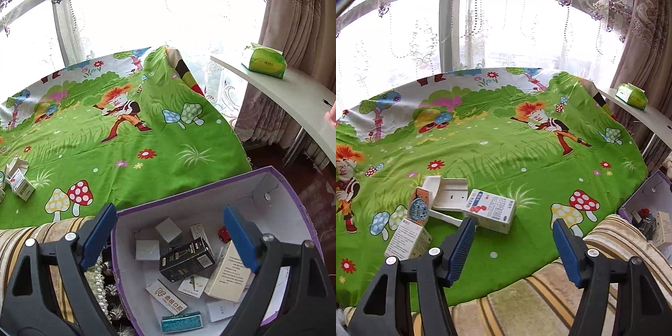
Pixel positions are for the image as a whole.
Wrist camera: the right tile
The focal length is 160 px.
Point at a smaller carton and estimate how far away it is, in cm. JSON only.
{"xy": [408, 239], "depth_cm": 16.7}
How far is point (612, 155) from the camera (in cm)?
37.0
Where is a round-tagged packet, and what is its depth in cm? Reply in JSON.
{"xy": [420, 206], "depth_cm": 19.2}
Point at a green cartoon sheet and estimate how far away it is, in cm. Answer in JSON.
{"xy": [503, 154], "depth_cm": 34.5}
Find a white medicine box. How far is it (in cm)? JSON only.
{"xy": [489, 210], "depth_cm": 21.1}
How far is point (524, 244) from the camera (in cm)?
22.1
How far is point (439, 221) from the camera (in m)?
0.232
